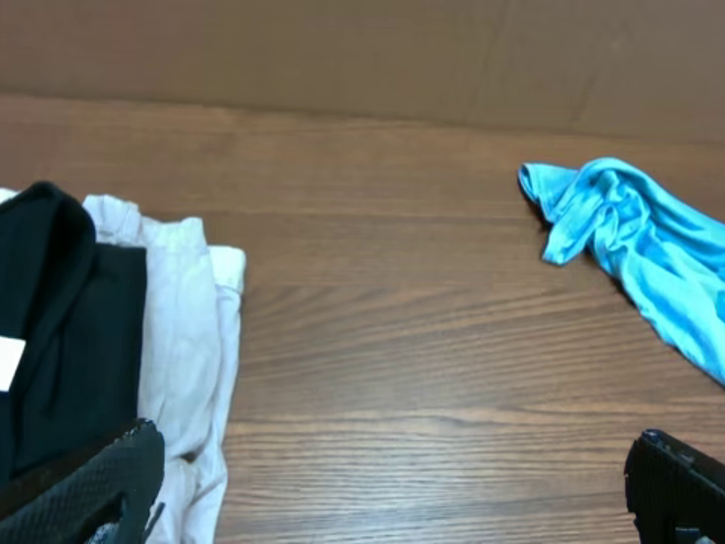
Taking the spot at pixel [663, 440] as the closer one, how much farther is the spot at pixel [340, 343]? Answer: roughly 343 mm
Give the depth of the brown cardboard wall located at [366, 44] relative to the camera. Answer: roughly 535 mm
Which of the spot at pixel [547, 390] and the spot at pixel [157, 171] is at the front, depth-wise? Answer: the spot at pixel [547, 390]
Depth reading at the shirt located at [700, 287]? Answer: roughly 472 mm
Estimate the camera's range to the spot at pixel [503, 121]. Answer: roughly 626 mm
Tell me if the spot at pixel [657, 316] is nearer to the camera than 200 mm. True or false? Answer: false
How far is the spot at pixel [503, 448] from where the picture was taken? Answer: roughly 385 mm
